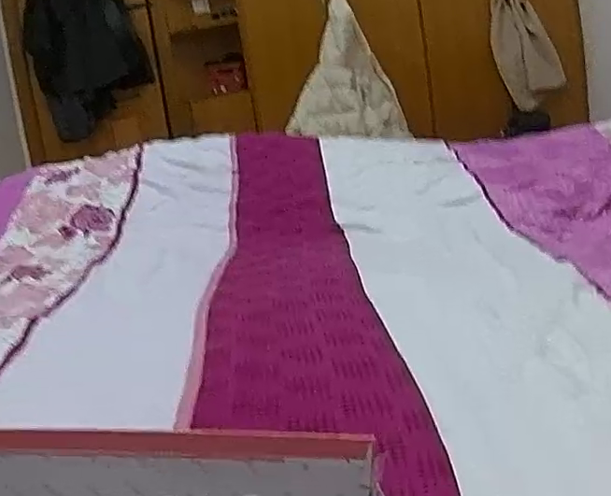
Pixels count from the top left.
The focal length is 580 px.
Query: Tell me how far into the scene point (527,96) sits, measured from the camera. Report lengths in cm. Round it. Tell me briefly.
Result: Point (527,96) sits 241 centimetres from the camera.
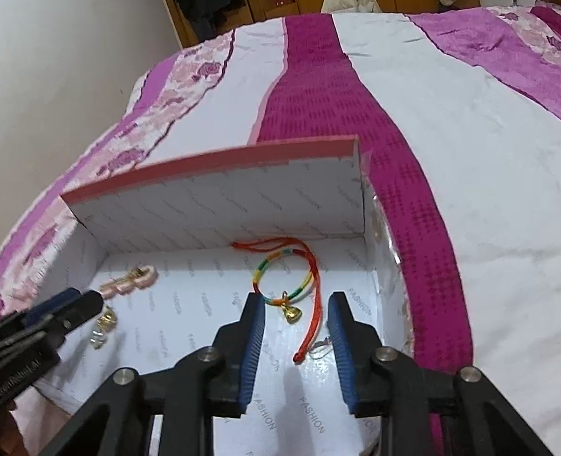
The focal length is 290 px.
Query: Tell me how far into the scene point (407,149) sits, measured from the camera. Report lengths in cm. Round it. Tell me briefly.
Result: Point (407,149) sits 26 centimetres from the camera.
